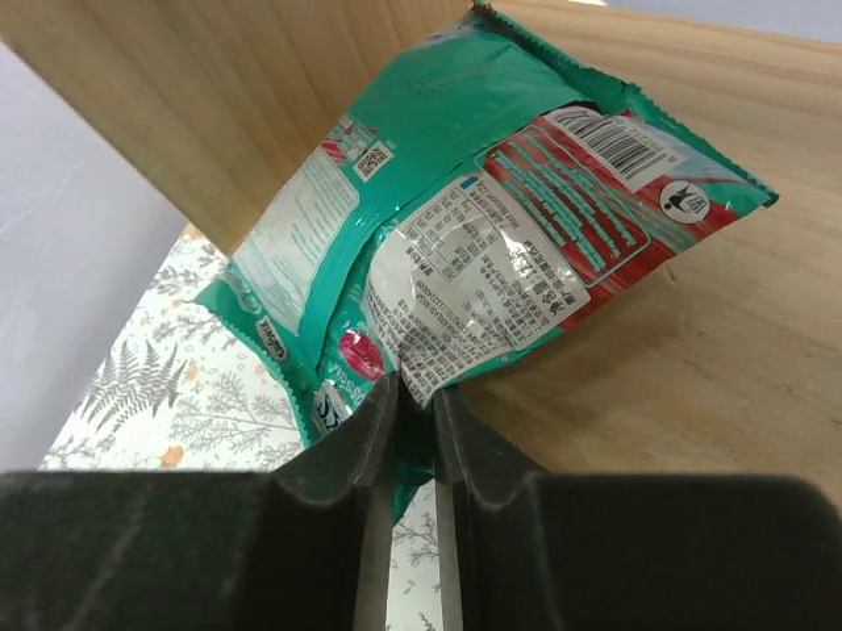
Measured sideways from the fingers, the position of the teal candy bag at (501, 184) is 2.3 centimeters to the right.
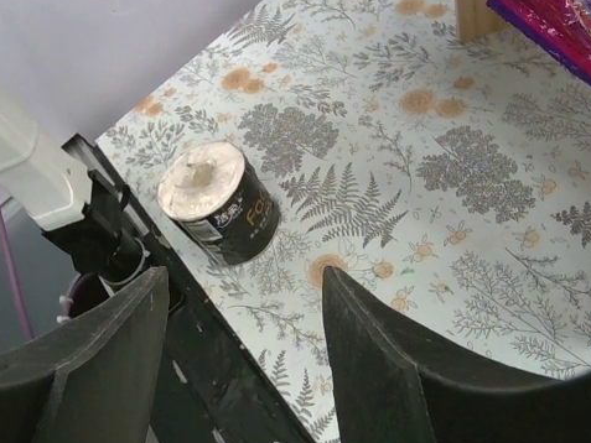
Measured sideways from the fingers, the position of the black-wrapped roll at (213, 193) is 3.4 centimeters to the left.
